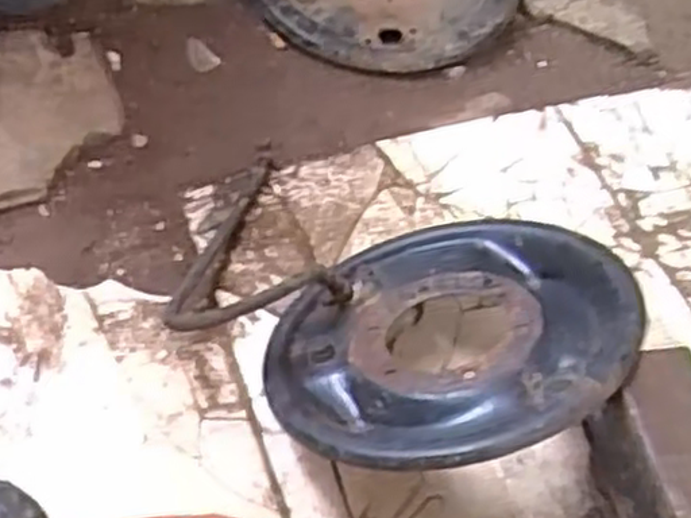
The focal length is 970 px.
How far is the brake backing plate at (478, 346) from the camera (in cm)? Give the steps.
Edge pixels: (263, 391), (643, 296)
Physical span ~ 28.8 cm
Span in pixels = sqrt((643 - 263)**2 + (391 - 296)**2) = 392 px
Depth = focal length * physical span / span in pixels = 970 * 28.8 / 392 = 71.3 cm
